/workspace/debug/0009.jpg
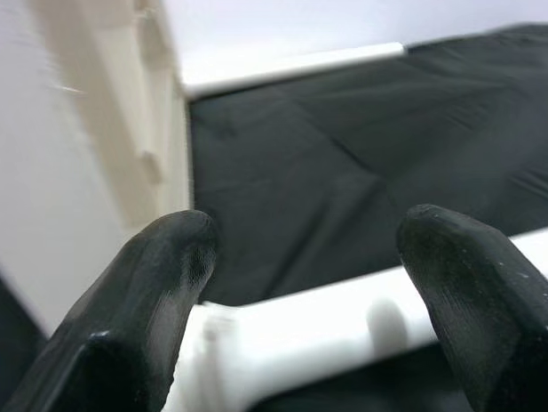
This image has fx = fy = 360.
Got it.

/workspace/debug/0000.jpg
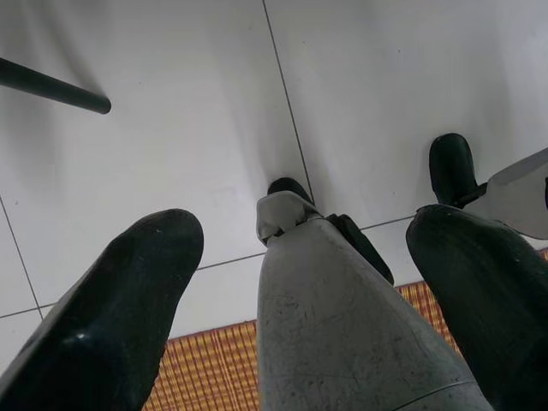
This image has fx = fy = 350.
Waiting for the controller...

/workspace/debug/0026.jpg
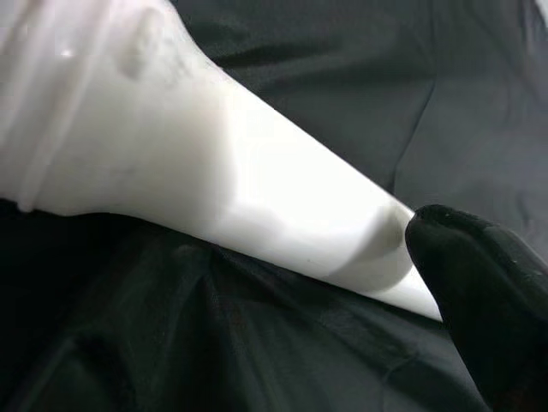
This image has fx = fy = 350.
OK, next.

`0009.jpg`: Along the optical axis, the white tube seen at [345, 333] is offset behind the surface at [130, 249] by 7.7 cm.
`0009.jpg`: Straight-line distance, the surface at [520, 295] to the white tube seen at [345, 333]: 9.6 cm.
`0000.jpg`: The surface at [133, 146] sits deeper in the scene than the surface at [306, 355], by 48.2 cm.
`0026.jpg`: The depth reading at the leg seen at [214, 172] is 6.6 cm.
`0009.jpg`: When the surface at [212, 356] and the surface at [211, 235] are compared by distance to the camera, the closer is the surface at [211, 235].
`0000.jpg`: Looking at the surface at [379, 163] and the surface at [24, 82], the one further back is the surface at [379, 163].
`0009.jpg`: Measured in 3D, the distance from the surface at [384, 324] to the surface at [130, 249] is 11.4 cm.
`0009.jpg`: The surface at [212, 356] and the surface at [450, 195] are 21.2 cm apart.
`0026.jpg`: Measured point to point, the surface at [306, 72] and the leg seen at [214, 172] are 7.3 cm apart.
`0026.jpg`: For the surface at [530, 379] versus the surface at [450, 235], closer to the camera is the surface at [530, 379].
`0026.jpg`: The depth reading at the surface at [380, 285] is 10.5 cm.
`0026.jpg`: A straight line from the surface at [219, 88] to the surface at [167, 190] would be 2.2 cm long.
